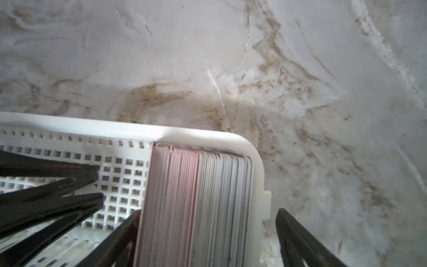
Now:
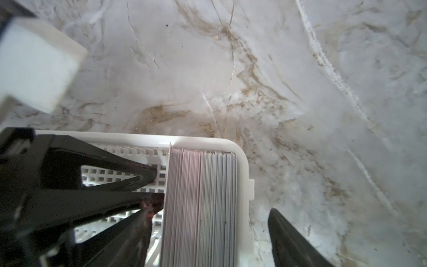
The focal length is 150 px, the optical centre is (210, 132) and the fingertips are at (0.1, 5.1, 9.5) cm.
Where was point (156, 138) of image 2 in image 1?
[142, 126]
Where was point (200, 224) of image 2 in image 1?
[192, 256]
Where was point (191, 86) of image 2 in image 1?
[193, 59]
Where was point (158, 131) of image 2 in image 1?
[150, 118]
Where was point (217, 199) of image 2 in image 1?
[219, 224]
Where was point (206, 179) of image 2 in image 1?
[205, 194]
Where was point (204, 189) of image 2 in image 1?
[200, 208]
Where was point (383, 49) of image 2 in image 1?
out of view
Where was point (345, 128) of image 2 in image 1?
[394, 119]
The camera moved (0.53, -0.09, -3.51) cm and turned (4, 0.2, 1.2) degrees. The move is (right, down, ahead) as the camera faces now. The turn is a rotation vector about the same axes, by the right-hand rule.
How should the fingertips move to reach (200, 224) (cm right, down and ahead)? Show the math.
Same point in image 1: (192, 256)
Lens distortion: small
With the camera's turn undone = (192, 256) rotated by (-4, -0.2, -1.2) degrees = (193, 275)
Disparity in y = 275 - 224 = 51 px
Pixels from centre = 275 - 132 = 143 px
Depth = (focal length * move down - pixels from centre * move ahead) / disparity = (150 * (-0.09) - 143 * (-3.51)) / 51 = (-13.5 - (-501.93)) / 51 = 488.43 / 51 = 9.6 cm
Right of the camera ~ -0.7 cm
Down from the camera ~ 5.5 cm
Offset = (right, down, depth) - fingertips = (-0.7, 5.5, 9.6) - (0.1, 5.1, 9.5) = (-0.8, 0.4, 0.1) cm
Between the fingers? yes
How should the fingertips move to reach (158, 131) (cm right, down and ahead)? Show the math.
Same point in image 1: (150, 118)
Lens distortion: small
With the camera's turn undone = (150, 118) rotated by (-4, -0.2, -1.2) degrees = (149, 130)
Disparity in x = 149 - 158 = -9 px, too small to triangulate
Depth by eye ~ 16.5 cm
Right of the camera = (x - centre x) * depth / focal length = (158 - 210) * 16.5 / 150 = -5.7 cm
Down from the camera = (y - centre y) * depth / focal length = (131 - 132) * 16.5 / 150 = -0.1 cm
Offset = (right, down, depth) - fingertips = (-5.7, -0.1, 16.5) - (0.1, 5.1, 9.5) = (-5.8, -5.2, 7.0) cm
Between the fingers? no
